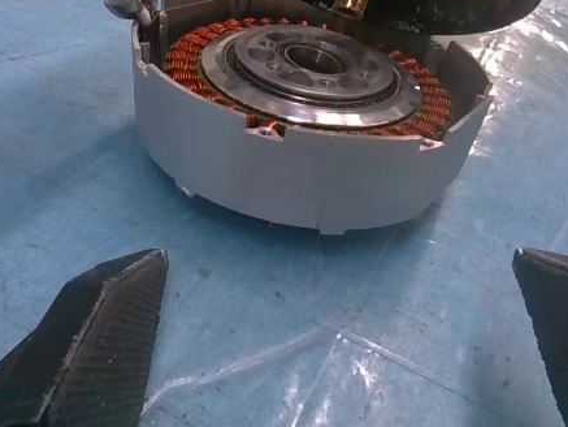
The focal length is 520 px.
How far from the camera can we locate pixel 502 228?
0.15 metres

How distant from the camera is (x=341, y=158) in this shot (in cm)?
10.2

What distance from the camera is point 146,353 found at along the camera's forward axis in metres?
0.09

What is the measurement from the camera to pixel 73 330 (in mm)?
68

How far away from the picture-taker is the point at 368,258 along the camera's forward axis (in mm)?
127

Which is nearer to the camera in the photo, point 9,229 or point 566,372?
point 566,372

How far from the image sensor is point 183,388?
9.2 centimetres

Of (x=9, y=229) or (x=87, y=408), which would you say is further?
(x=9, y=229)

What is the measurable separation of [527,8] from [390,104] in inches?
1.67

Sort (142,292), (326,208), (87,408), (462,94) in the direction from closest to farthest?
(87,408)
(142,292)
(326,208)
(462,94)

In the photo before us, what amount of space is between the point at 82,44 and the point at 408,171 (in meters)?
0.14

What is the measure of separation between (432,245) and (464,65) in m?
0.05

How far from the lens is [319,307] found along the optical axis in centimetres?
11.2

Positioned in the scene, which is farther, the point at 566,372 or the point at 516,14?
the point at 516,14

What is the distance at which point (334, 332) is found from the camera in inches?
4.24

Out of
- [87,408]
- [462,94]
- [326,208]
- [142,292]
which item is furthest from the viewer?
[462,94]

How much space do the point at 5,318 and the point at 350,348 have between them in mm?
68

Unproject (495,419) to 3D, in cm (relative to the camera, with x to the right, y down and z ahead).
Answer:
(4.1, 4.0, 9.8)

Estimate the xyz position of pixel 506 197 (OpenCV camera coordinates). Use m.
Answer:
(0.069, -0.005, 0.159)

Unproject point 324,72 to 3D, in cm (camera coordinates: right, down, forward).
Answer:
(1.1, -3.8, 14.1)

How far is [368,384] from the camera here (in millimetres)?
99
